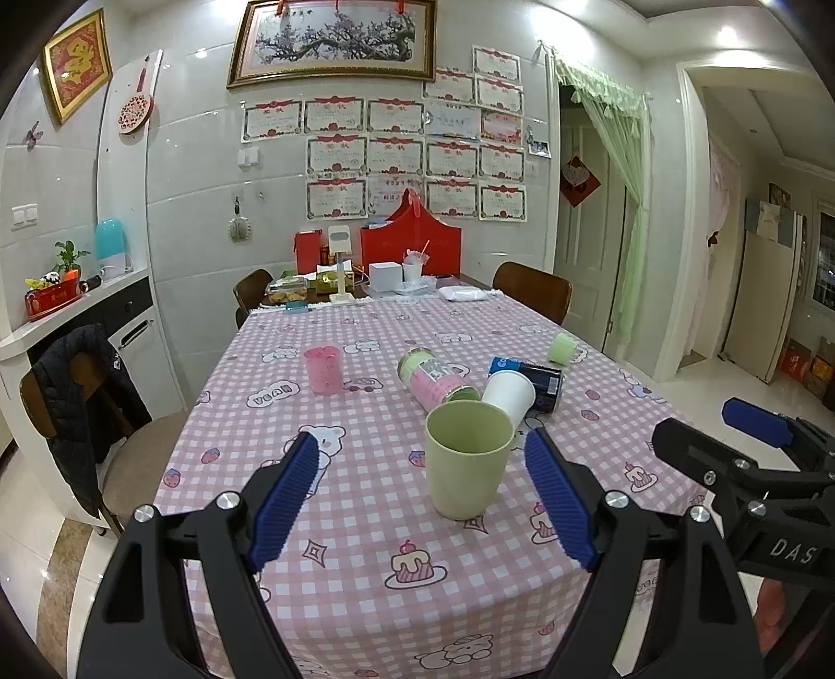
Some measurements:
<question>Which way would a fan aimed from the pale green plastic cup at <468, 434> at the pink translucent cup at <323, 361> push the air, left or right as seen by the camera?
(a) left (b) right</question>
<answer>(a) left</answer>
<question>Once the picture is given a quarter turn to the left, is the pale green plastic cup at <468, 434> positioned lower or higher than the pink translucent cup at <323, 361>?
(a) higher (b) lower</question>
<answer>(a) higher</answer>
